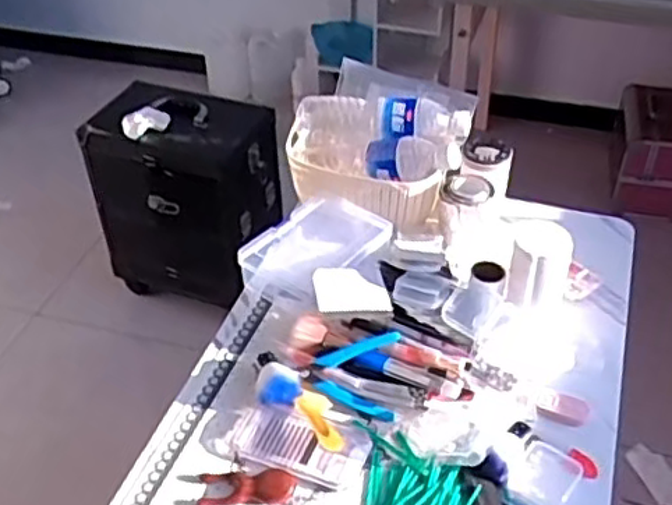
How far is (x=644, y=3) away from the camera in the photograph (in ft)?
5.648

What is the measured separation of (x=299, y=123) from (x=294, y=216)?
14.3cm

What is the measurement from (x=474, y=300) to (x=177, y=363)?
1131mm

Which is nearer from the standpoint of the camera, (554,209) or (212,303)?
(554,209)

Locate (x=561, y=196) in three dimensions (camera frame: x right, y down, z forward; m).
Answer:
(0.712, -0.179, 2.520)

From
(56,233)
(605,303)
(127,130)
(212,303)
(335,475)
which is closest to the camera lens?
(335,475)

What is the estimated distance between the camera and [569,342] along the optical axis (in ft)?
2.854

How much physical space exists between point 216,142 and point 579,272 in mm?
968

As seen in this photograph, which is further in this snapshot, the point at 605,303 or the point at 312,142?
the point at 312,142

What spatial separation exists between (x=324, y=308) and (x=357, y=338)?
4.9 centimetres

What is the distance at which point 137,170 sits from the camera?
171.1 centimetres

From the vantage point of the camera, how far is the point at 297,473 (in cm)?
77.0

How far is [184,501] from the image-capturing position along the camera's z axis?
75.8 cm

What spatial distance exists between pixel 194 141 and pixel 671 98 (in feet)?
4.583

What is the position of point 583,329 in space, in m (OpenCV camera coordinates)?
(0.278, 0.087, 0.894)

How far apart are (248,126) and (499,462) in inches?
45.00

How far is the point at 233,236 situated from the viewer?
5.747ft

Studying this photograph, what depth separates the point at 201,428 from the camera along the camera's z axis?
2.699ft

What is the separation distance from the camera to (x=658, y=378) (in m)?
2.176

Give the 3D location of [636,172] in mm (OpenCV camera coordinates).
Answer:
(823, -220, 2179)

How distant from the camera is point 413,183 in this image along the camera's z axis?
1.006 metres

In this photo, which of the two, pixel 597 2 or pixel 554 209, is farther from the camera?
pixel 597 2

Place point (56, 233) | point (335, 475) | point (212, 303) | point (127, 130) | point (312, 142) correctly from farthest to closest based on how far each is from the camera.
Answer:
1. point (56, 233)
2. point (212, 303)
3. point (127, 130)
4. point (312, 142)
5. point (335, 475)
